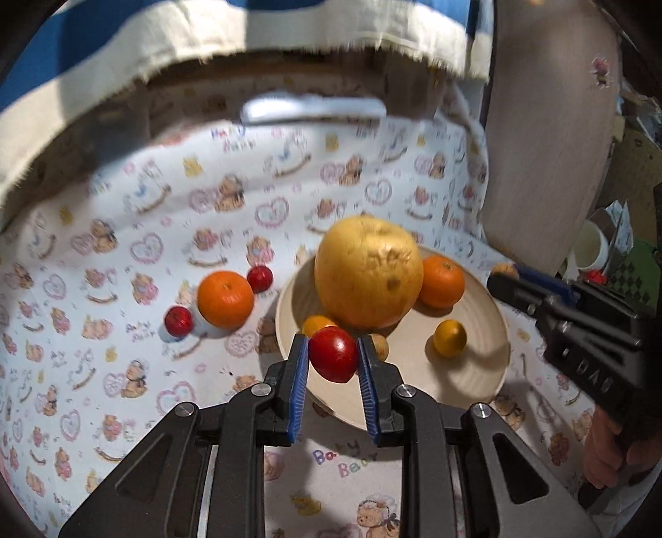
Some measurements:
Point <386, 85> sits 25.9 cm from the camera.
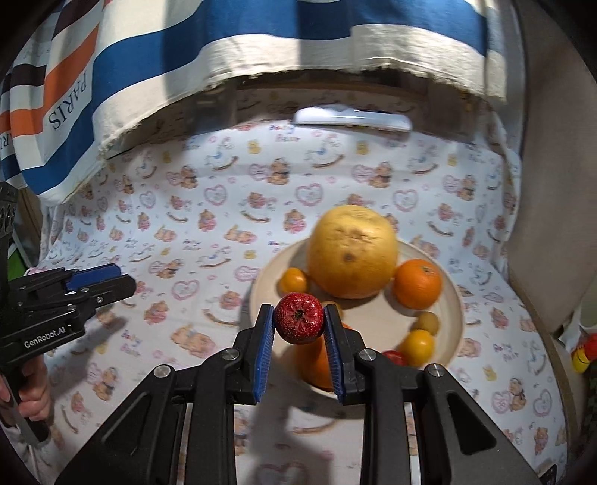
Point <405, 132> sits 22.9 cm from the camera.
